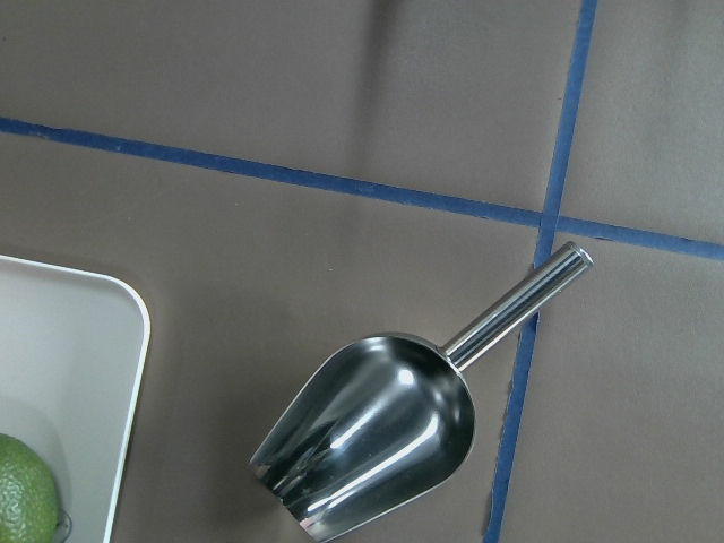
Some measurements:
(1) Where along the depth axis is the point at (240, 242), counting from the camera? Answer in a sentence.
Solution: I'd estimate 347 mm.
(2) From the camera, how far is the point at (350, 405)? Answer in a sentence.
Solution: The camera is 316 mm from the point at (350, 405).
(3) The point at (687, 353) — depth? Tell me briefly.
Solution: Looks like 337 mm.
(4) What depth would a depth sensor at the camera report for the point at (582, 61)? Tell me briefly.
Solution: About 341 mm from the camera.
